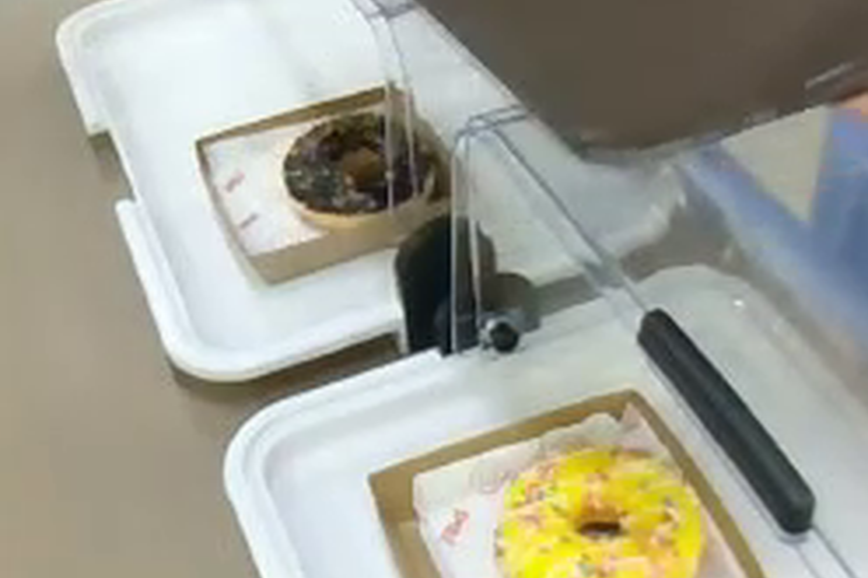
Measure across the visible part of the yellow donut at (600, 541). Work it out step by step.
Actual size ≈ 9.3 cm
Endpoints: (498, 541), (705, 541)
Apparent size = 705 - 498 = 207 px
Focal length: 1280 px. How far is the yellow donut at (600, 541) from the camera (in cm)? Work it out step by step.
Distance from the camera = focal length * actual size / apparent size = 1280 * 9.3 / 207 = 57.5 cm
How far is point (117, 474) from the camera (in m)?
0.67
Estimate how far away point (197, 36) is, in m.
0.96
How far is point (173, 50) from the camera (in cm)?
95.6
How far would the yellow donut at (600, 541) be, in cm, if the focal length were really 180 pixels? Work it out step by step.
Distance from the camera = focal length * actual size / apparent size = 180 * 9.3 / 207 = 8.1 cm
